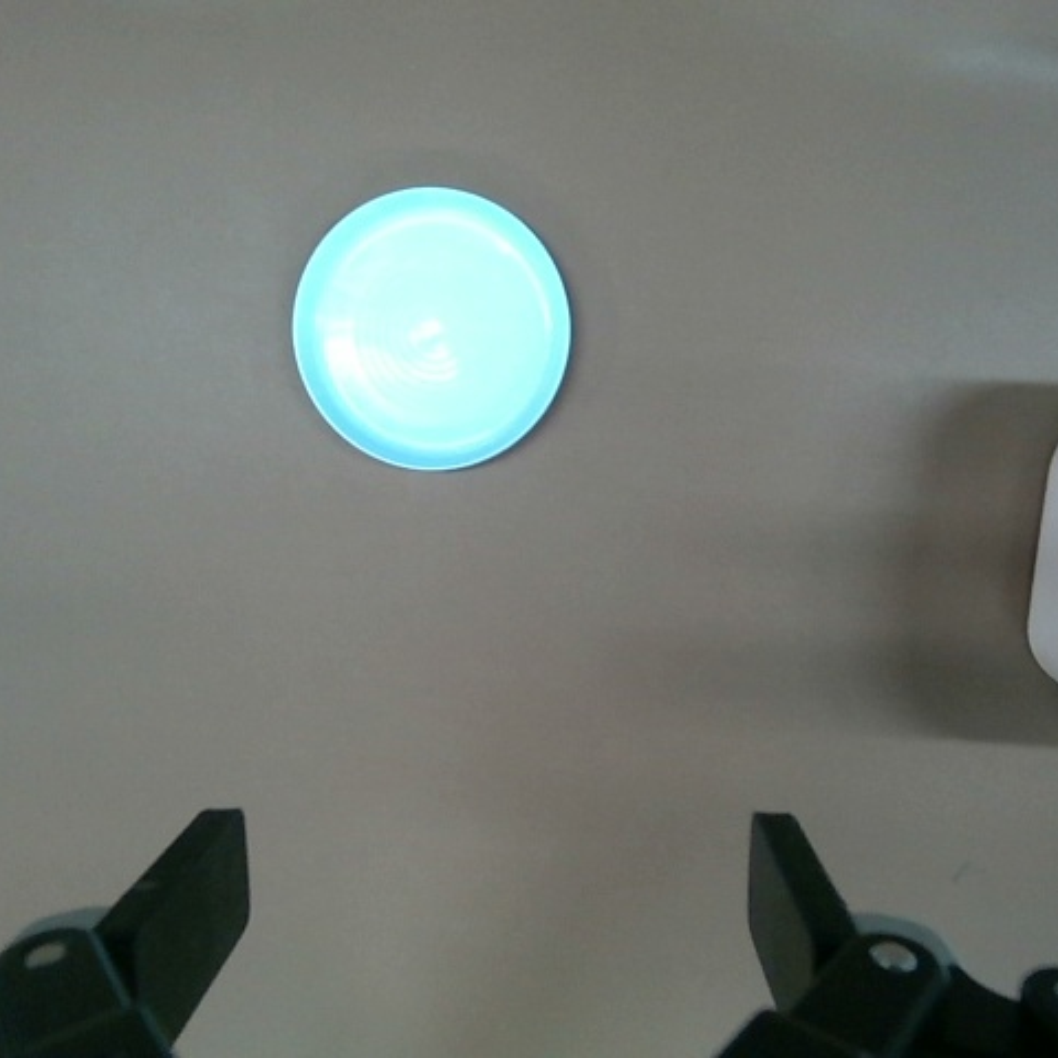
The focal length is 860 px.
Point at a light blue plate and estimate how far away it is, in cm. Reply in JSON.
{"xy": [428, 329], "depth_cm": 58.1}
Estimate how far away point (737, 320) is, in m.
0.58
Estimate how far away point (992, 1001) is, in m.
0.10
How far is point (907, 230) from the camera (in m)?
0.57
